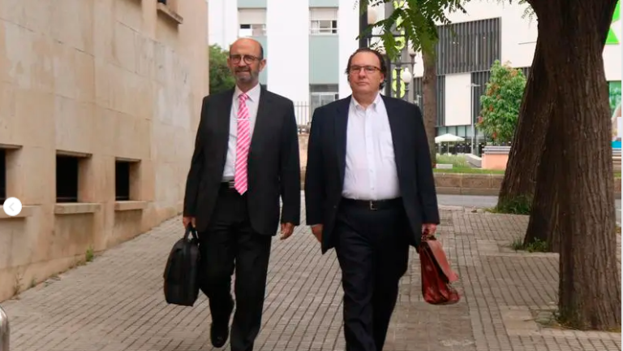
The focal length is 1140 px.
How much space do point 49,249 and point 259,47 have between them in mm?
4999

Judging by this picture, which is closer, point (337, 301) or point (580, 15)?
point (580, 15)

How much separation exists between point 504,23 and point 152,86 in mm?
60198

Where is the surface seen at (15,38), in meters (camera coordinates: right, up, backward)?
(-2.60, 1.20, -9.99)

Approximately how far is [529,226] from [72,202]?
566cm

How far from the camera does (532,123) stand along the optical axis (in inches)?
697

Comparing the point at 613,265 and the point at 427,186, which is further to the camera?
the point at 613,265

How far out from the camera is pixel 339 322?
888 cm

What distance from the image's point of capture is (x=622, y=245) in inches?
314

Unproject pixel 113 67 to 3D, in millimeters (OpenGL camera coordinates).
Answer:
(-2304, 1263, -13297)

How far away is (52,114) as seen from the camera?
10977 mm

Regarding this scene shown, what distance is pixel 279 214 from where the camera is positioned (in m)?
7.15

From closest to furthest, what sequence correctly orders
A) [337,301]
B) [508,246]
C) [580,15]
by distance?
[580,15] → [337,301] → [508,246]

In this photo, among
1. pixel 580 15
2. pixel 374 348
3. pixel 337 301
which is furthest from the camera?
pixel 337 301

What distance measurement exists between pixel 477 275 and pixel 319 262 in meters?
1.90

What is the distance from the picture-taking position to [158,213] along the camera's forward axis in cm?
1596

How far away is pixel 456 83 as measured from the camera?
77750mm

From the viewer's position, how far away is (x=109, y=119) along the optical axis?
13.1 metres

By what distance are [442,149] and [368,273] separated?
6999 centimetres

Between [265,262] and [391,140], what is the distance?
4.08 ft

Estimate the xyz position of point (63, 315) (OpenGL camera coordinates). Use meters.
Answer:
(-2.02, -1.14, -9.28)

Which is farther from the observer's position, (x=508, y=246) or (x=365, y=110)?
(x=508, y=246)

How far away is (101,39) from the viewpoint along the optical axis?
12.8 meters
